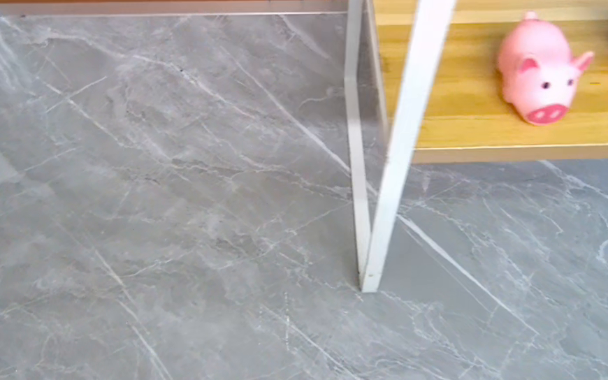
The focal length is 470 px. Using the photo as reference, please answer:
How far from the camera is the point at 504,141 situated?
22.2 centimetres

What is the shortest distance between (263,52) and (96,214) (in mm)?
216

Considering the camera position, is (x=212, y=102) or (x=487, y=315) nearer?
(x=487, y=315)

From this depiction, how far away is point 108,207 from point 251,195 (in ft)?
0.390

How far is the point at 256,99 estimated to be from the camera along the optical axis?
1.473 ft

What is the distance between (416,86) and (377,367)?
0.698 ft

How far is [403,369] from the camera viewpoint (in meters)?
0.326

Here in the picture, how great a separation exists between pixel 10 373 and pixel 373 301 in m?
0.263

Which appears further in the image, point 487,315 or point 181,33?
point 181,33

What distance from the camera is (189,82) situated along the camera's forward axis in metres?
0.460

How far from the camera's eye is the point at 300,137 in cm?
42.6

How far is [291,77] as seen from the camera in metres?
0.462

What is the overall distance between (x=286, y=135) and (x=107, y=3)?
0.260 metres

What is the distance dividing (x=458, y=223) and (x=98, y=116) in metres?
0.335

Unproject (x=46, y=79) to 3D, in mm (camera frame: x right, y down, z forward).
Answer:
(-252, -100, 464)

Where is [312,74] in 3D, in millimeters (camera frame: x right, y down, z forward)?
(7, -105, 463)

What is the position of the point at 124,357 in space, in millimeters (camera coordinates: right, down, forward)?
(-128, 112, 333)

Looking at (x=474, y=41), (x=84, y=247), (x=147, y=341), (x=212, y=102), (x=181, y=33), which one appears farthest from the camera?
(x=181, y=33)

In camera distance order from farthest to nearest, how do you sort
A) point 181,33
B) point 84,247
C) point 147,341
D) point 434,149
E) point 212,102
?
1. point 181,33
2. point 212,102
3. point 84,247
4. point 147,341
5. point 434,149

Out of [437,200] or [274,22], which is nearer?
[437,200]

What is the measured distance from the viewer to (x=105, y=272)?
365mm

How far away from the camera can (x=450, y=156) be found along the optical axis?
22.4cm

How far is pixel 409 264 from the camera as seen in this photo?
14.38 inches
